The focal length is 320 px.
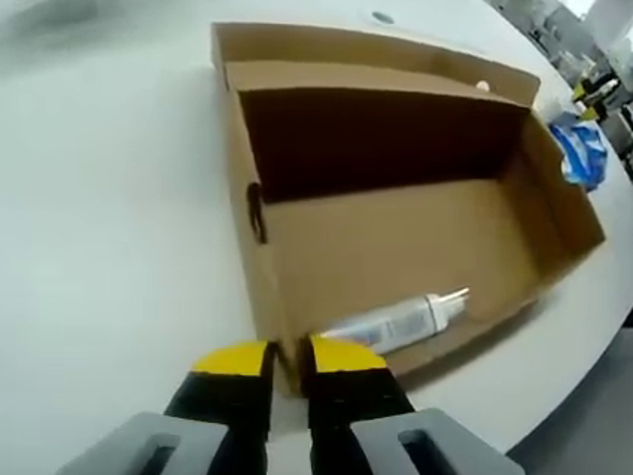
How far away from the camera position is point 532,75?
9.46 inches

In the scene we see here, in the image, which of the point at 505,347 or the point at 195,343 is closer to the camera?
the point at 195,343

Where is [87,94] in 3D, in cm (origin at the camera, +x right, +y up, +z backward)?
(-22.9, 13.7, -22.9)

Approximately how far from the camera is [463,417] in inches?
7.73

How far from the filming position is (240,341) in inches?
7.29

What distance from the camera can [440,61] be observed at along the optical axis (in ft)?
1.111

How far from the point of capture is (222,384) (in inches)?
3.21

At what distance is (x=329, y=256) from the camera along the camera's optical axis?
0.731 ft

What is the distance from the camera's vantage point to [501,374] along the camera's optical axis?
0.714 feet

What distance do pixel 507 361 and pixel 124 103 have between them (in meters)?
0.419

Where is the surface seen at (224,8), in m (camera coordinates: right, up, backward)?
(-0.126, 0.320, -0.343)

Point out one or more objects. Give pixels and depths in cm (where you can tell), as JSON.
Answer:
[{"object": "brown cardboard shoe box", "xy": [398, 241], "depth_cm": 24.2}, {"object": "blue pack", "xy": [580, 152]}, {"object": "white tube", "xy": [390, 322], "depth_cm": 18.4}]

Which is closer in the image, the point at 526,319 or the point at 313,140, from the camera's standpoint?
the point at 313,140

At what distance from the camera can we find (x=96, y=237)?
183 millimetres

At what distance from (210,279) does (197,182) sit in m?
0.076

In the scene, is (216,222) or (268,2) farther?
(268,2)

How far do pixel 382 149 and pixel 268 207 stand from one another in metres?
0.096

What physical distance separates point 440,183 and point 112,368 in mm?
306
